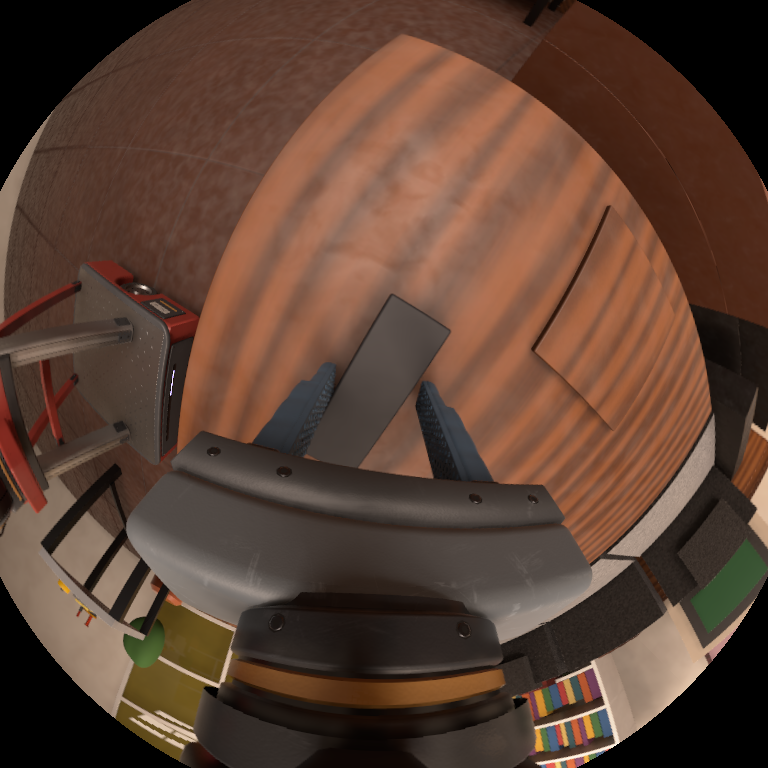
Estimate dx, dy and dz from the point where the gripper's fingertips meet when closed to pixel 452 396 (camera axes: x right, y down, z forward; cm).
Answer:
(6.3, 0.9, 0.4)

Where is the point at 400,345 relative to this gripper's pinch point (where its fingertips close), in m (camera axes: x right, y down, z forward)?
(0.017, -0.028, -0.030)

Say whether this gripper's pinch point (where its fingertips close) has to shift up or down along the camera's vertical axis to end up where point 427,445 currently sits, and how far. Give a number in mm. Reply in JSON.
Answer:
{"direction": "down", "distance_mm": 36}

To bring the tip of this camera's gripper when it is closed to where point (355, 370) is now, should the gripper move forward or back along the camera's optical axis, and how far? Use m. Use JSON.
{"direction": "back", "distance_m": 0.023}

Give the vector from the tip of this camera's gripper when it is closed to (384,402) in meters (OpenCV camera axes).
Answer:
(0.006, 0.012, -0.014)

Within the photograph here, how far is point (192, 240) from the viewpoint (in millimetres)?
544

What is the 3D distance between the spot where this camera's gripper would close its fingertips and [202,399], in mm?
175

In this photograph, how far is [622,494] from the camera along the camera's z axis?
0.928 ft

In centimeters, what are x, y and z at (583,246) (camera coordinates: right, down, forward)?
(17.9, -12.4, 16.1)

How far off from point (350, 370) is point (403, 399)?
4.5 cm

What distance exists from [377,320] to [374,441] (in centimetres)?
9.6

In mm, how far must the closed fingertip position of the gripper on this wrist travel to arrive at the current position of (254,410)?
116

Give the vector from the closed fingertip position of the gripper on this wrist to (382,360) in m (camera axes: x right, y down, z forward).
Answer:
(0.005, -0.018, -0.026)

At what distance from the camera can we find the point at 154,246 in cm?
53.3

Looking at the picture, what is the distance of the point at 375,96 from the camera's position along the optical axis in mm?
117

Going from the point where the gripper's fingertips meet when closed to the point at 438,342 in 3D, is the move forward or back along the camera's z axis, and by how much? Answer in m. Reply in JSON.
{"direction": "back", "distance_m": 0.031}

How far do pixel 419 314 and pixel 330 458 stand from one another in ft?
0.454

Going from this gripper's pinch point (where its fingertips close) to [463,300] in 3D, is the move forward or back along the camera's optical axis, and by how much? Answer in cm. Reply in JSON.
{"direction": "back", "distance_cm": 2.5}

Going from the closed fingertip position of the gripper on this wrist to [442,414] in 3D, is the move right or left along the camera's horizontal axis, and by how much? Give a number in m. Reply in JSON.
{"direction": "right", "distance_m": 0.041}

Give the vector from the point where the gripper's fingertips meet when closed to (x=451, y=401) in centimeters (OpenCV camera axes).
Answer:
(6.3, 1.3, 0.6)
